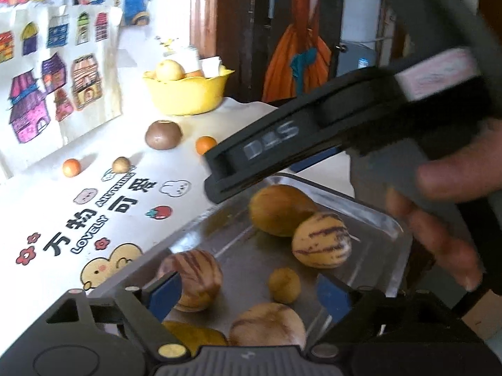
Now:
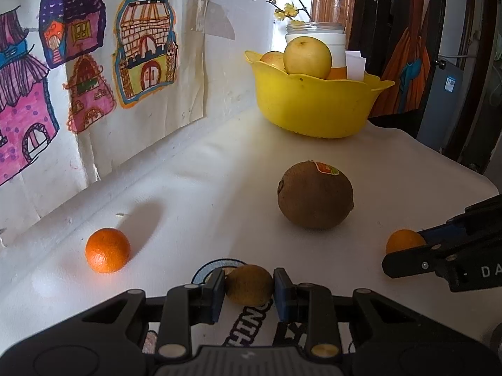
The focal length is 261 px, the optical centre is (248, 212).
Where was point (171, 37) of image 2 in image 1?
[98, 74]
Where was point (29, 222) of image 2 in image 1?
[39, 158]
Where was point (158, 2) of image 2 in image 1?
[89, 58]
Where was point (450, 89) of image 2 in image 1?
[364, 68]
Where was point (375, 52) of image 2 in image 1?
[255, 50]
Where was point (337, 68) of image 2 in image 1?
[192, 72]
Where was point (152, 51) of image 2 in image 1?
[88, 83]
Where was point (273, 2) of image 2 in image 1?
[158, 38]
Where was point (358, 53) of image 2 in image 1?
[215, 58]
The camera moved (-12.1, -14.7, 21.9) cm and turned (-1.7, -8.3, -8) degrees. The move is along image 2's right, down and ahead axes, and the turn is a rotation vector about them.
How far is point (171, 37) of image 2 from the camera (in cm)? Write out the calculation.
In image 1: (98, 74)
Lens distortion: too large to triangulate
Depth by eye ≈ 20.9 cm
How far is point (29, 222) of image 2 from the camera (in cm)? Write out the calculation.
In image 1: (39, 158)
Lens distortion: too large to triangulate
Depth by eye ≈ 13.7 cm
